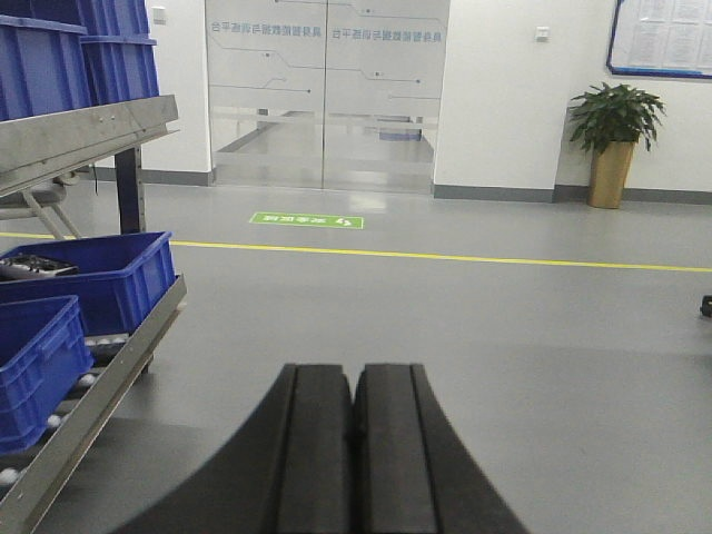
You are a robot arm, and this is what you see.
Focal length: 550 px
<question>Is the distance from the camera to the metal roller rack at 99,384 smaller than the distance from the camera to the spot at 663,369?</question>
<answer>yes</answer>
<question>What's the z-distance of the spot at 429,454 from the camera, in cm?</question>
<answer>9.0 cm</answer>
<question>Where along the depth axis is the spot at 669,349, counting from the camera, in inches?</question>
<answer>82.7 in</answer>
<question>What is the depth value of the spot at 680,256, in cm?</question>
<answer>318.9 cm</answer>
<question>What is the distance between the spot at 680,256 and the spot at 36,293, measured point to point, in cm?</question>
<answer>327.8 cm</answer>
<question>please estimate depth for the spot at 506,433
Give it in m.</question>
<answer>1.583 m</answer>
